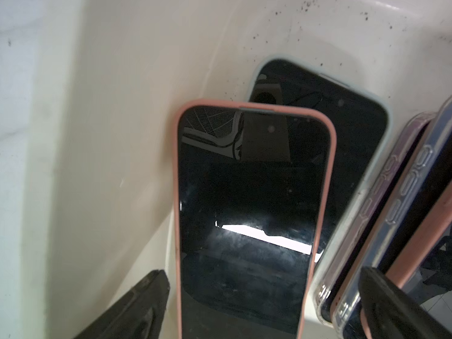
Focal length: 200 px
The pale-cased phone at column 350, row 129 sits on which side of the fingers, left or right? right
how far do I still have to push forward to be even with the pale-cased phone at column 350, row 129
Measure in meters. around 0.04 meters
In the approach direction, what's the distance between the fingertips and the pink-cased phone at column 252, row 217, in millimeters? around 25 millimeters
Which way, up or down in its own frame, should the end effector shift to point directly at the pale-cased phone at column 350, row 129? up
